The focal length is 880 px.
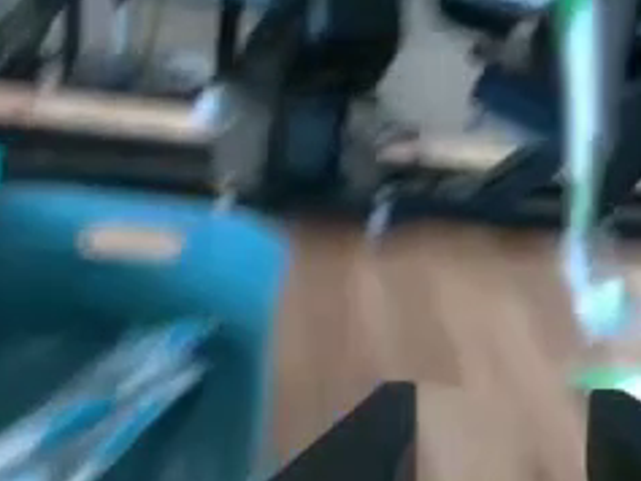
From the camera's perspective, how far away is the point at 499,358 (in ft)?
1.617

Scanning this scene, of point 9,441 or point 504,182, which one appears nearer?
point 9,441

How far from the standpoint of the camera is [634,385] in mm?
485

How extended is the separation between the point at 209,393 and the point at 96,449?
0.084 m

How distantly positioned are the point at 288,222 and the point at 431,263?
0.341 feet

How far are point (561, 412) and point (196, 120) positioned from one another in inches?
16.41

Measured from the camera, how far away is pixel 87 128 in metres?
0.688

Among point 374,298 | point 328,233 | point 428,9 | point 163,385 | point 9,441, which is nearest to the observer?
point 9,441

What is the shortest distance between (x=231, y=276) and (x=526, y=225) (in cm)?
30.2

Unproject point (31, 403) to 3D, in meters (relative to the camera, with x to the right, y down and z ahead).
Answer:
(-0.125, 0.072, 0.396)

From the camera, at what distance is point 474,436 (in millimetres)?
425

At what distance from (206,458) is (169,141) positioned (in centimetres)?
35.5

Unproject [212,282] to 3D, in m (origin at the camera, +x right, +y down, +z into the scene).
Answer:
(-0.051, 0.021, 0.436)

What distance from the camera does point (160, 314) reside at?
1.447 feet

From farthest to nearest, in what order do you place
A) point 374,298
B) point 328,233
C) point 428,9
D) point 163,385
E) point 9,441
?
point 328,233, point 374,298, point 163,385, point 428,9, point 9,441

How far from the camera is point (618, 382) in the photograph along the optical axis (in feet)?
1.586

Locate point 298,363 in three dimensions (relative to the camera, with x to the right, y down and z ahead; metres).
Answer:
(-0.010, 0.065, 0.466)

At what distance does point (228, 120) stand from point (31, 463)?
17.07 inches

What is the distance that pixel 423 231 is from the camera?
0.638 metres

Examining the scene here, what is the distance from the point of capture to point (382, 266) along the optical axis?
577 mm

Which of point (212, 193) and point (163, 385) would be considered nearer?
point (163, 385)

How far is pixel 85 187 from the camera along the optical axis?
61.5cm
